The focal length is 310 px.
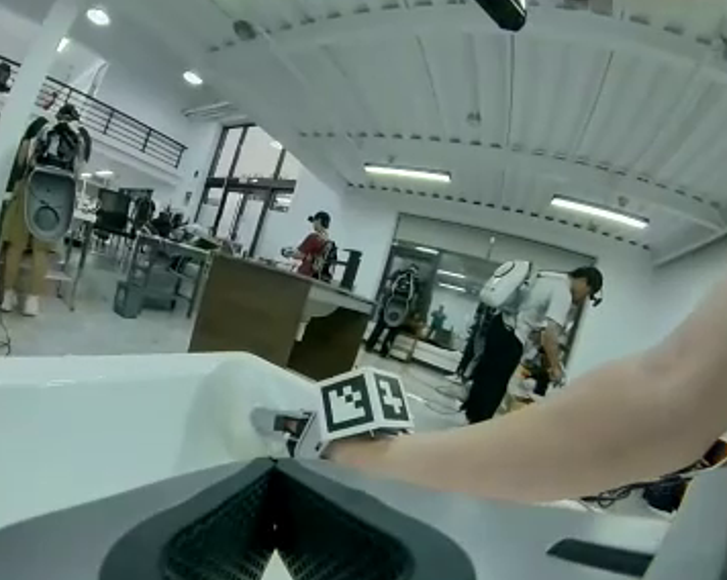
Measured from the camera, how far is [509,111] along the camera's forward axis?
2776 mm

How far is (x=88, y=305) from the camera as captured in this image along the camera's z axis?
1902mm

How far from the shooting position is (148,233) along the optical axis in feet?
7.453

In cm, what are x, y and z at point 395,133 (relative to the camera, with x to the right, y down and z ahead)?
(46.5, -196.5, 380.9)

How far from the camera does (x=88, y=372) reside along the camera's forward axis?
234 mm

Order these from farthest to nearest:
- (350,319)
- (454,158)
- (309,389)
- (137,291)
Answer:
(454,158), (137,291), (350,319), (309,389)

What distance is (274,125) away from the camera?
3.697m

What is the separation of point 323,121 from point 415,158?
1.332m

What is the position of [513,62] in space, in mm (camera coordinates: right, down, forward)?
(1274, -1757, 2155)

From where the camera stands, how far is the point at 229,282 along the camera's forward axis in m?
1.056

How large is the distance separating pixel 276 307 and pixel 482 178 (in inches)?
162.59

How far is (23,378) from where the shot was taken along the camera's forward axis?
0.163m

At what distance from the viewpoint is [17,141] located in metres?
1.172

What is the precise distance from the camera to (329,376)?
1655 millimetres

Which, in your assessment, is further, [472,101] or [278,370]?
[472,101]

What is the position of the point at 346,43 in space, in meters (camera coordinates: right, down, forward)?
(-0.029, -2.157, 2.364)

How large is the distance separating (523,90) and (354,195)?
9.756ft

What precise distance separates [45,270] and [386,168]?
12.729 feet

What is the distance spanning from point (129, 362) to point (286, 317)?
67.8 cm

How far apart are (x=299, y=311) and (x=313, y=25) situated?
8.315 feet

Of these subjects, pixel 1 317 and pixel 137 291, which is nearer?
pixel 1 317

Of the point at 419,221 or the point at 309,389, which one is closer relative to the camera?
the point at 309,389

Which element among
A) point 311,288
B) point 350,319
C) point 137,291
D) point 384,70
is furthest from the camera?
point 384,70
